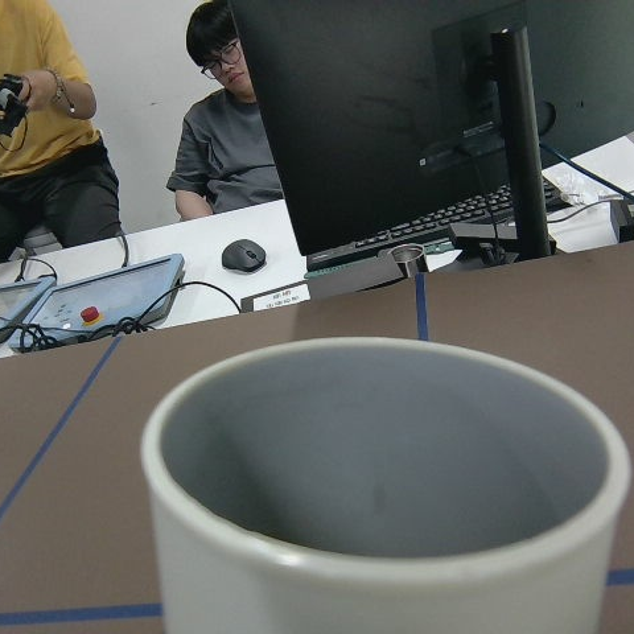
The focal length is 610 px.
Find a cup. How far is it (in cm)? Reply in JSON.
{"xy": [358, 485], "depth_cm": 16.2}
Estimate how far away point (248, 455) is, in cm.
15.6
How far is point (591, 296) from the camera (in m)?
0.60
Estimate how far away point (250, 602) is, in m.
0.10
